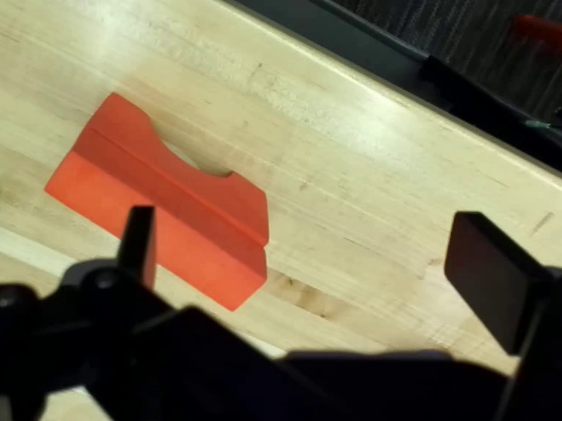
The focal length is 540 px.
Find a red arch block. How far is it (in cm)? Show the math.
Location: (120, 171)
Edge pixels: (77, 139), (266, 265)
Apparent size = sqrt((266 - 77)^2 + (265 - 139)^2) = 227 px
Actual size ≈ 14.8 cm
Depth = focal length * actual size / apparent size = 540 * 14.8 / 227 = 35.2 cm
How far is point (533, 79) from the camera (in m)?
1.36
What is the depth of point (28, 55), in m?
0.41
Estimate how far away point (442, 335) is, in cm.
50.5
